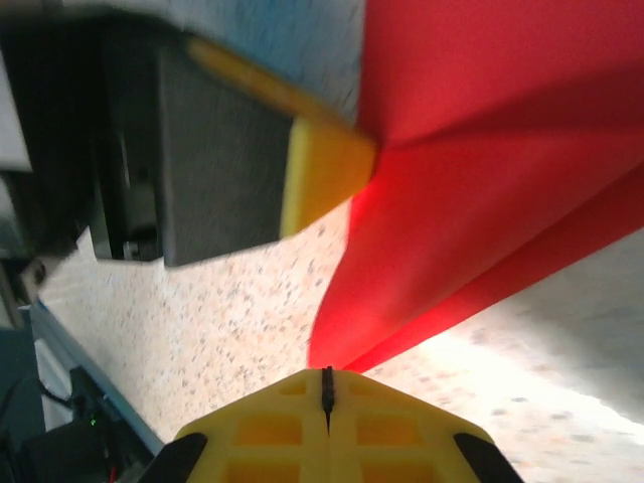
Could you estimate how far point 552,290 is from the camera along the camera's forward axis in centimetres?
10.1

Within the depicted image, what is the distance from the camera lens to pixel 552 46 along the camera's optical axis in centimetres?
9.4

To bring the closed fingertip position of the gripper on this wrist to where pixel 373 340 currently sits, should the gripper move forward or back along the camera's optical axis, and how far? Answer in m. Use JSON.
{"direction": "forward", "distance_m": 0.050}

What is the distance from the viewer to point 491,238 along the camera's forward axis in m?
0.10

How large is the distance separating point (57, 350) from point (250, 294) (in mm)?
450

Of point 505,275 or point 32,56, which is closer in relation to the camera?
point 32,56

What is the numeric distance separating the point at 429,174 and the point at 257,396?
0.259 feet

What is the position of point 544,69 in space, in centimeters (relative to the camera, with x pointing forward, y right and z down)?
(9.6, 5.4, -4.3)

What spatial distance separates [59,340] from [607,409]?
0.56 m

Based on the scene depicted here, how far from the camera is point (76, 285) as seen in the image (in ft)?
1.32

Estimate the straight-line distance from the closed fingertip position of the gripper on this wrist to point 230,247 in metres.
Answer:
0.05

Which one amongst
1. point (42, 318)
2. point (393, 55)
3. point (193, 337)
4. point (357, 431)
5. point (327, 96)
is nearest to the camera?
point (357, 431)

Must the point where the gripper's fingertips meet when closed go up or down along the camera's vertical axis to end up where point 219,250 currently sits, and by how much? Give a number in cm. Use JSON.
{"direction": "up", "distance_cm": 3.3}

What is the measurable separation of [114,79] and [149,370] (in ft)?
0.86

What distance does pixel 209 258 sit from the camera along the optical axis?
0.11 meters

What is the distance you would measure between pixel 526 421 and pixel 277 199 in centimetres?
9.4

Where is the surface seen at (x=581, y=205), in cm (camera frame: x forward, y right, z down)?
(9.3, 6.2, -1.0)

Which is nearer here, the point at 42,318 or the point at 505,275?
the point at 505,275

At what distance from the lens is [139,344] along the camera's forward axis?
0.30 m

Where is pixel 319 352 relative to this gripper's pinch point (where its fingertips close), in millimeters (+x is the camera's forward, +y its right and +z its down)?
(69, -3, 9)

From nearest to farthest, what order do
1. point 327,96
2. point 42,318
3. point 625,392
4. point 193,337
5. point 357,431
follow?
point 357,431 < point 625,392 < point 327,96 < point 193,337 < point 42,318

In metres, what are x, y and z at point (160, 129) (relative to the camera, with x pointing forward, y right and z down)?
(0.091, -0.038, -0.027)

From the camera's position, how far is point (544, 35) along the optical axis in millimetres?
95

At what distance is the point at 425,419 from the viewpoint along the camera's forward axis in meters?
0.07

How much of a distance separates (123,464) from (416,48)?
402mm

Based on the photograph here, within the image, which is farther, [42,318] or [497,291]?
[42,318]

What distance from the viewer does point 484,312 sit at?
0.12 m
